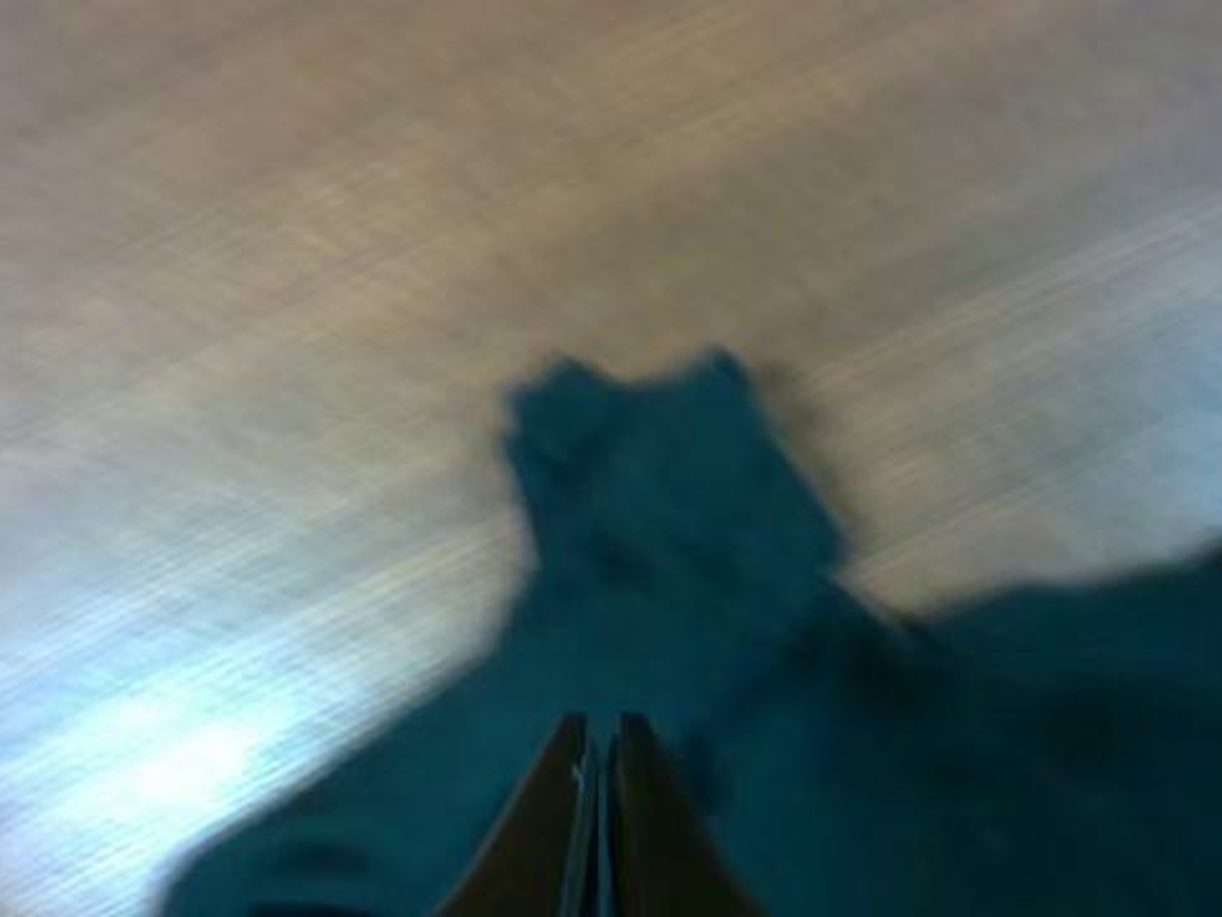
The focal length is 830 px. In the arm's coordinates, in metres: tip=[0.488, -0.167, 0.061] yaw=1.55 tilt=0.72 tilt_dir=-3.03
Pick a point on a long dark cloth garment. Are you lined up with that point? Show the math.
Long dark cloth garment: pixel (1126, 747)
Spot straight below the gripper: (642, 722)
Offset right in the picture: about 0.088 m
Offset up in the picture: about -0.003 m
Picture right, in the arm's axes = (cos(yaw), sin(yaw)) = (cos(1.55), sin(1.55)) = (0.021, 1.000)
Picture up, in the arm's axes = (-sin(yaw), cos(yaw)) = (-1.000, 0.021)
Move = offset right * picture right + offset up * picture up = 0.088 * (0.021, 1.000) + (-0.003) * (-1.000, 0.021) = (0.005, 0.088) m
Goal = tip + move = (0.488, -0.167) + (0.005, 0.088) = (0.493, -0.079) m
Distance to move = sqrt(0.005^2 + 0.088^2) = 0.088 m
Lined up (within 0.02 m)? 0.088 >= 0.02, so no
